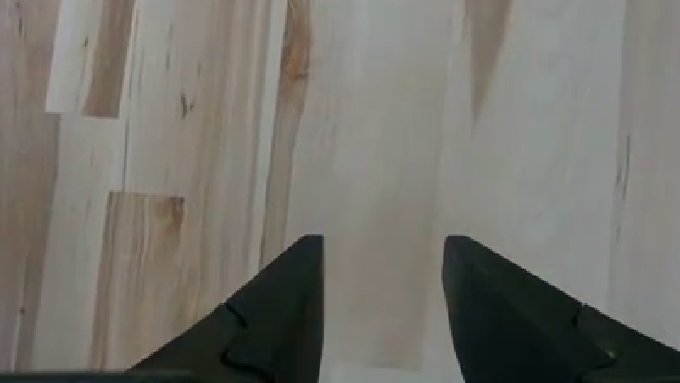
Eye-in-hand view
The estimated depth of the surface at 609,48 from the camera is 27.8 centimetres.
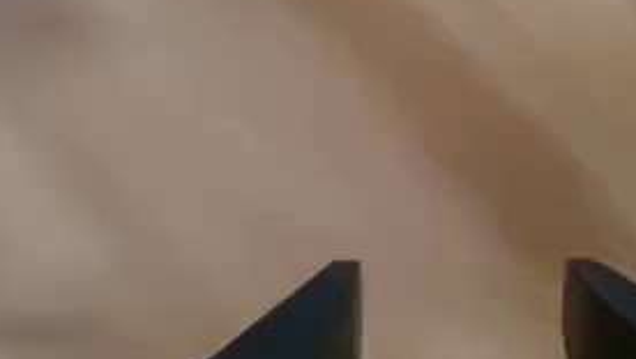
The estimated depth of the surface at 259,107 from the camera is 22.7 centimetres.
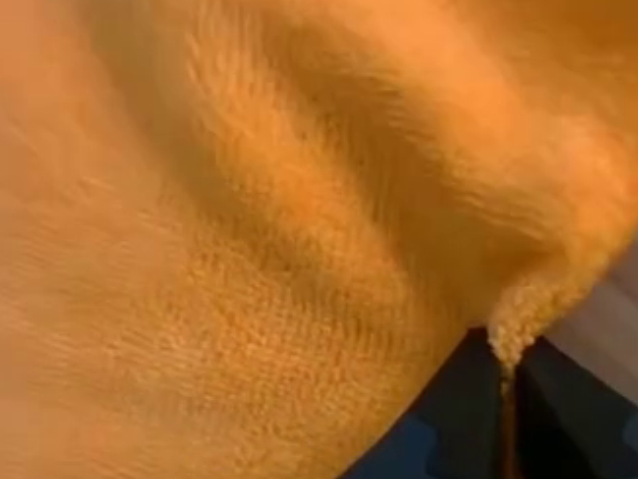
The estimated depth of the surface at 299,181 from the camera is 11.2 centimetres.
